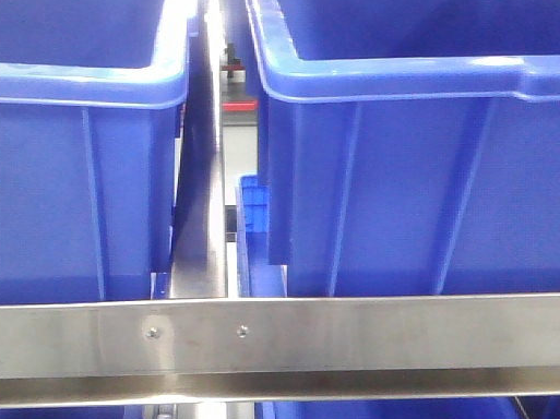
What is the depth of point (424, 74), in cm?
25.1
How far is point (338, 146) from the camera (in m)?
0.286
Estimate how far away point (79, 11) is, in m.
0.565
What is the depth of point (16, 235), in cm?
31.7
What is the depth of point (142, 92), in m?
0.255
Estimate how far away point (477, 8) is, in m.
0.696
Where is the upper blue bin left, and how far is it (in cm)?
(33, 87), 25.1 cm
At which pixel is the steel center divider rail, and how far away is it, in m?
(199, 268), 0.358 m
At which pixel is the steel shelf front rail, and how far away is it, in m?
(180, 352), 0.355 m
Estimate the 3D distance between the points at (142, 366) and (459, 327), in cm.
20.9
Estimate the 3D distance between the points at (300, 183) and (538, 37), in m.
0.455
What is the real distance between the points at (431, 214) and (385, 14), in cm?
45.9
